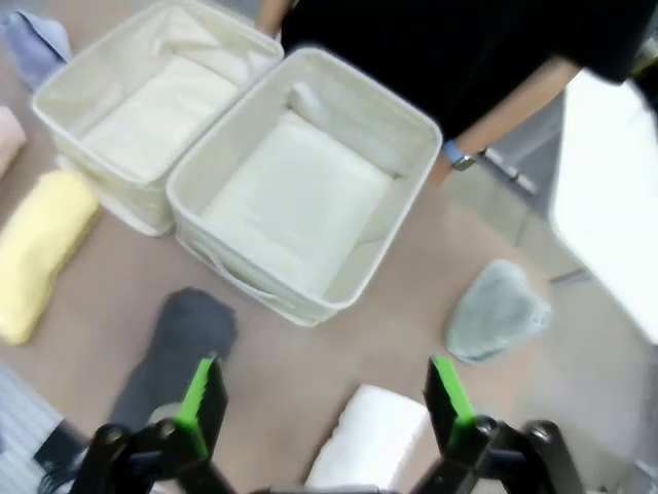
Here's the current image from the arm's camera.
(1) the depth at the spot at <33, 69>, in centimeters?
Solution: about 38.2 centimeters
(2) Which one is more distant from the lens: the spot at <124, 378> or the spot at <562, 385>?
Solution: the spot at <562, 385>
(3) At what distance from the camera does the spot at <232, 435> appear, in centimeters?
Solution: about 41.4 centimeters
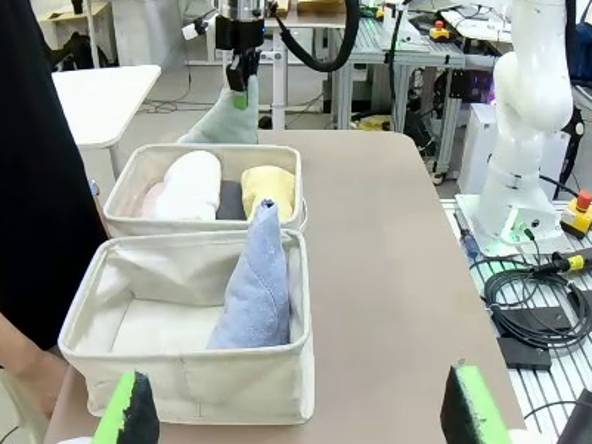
(4) the depth at the spot at <471, 31>, in centimeters?
Solution: about 233.0 centimeters
(5) Which one is more distant from the lens: the spot at <27, 111> or the spot at <471, 301>?
Solution: the spot at <471, 301>
(6) At what distance from the camera does the spot at <65, 193> appear, in centimeters?
Solution: about 74.6 centimeters
